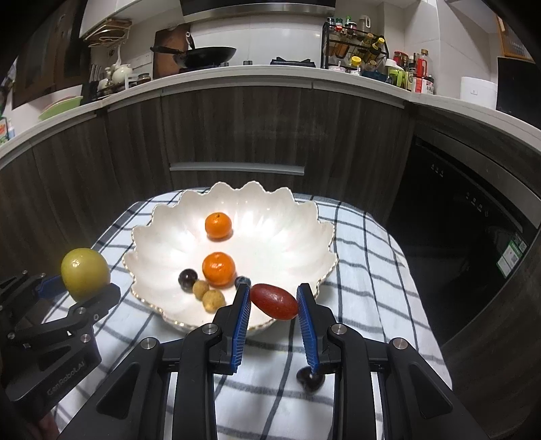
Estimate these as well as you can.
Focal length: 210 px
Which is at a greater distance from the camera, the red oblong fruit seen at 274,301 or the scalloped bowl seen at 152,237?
the scalloped bowl
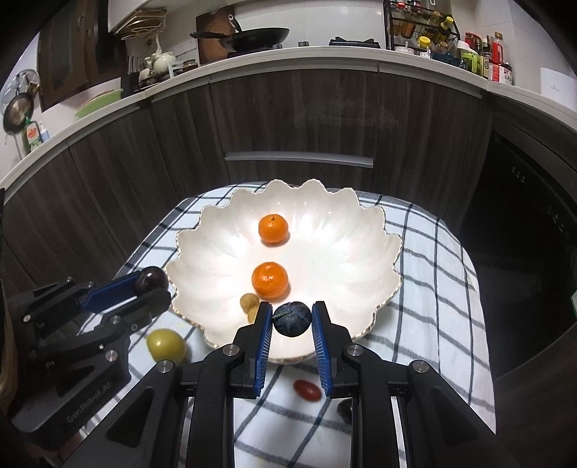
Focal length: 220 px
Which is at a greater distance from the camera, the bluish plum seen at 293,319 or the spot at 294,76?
the spot at 294,76
